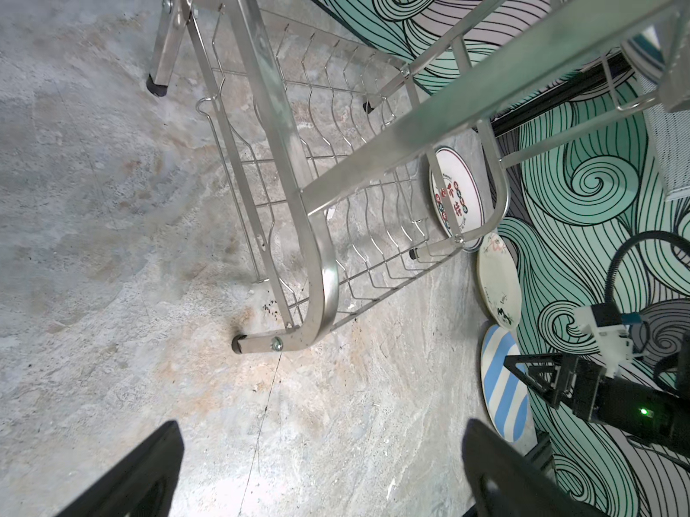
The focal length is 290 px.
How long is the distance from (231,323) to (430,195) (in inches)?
15.71

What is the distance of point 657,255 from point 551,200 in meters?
0.213

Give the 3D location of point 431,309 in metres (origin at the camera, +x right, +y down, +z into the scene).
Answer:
(0.136, 0.078, 0.480)

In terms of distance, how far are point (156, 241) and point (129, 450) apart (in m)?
0.142

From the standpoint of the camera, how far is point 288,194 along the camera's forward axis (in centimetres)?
14.5

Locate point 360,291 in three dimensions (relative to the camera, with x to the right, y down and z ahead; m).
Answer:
(0.018, 0.040, 0.376)

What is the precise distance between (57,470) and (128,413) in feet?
0.137

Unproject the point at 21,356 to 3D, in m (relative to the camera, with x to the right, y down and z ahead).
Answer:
(-0.196, 0.056, 0.160)

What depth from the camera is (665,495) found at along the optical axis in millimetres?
587

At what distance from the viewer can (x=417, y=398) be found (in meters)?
0.410

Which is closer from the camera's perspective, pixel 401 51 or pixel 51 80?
pixel 51 80

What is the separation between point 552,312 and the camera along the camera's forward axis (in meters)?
0.732

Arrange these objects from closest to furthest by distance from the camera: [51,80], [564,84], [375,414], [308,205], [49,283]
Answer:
[308,205], [49,283], [51,80], [375,414], [564,84]

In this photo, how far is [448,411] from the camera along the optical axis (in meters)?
0.454

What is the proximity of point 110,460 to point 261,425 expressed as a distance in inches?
4.37

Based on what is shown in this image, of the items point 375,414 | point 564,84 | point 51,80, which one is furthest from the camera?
point 564,84

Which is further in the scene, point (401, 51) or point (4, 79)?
point (401, 51)

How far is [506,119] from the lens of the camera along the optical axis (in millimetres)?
816

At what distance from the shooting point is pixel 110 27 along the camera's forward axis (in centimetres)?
23.4

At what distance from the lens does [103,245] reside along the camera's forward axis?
20.0 centimetres

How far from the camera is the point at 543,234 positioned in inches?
29.76

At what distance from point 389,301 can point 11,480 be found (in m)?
0.368
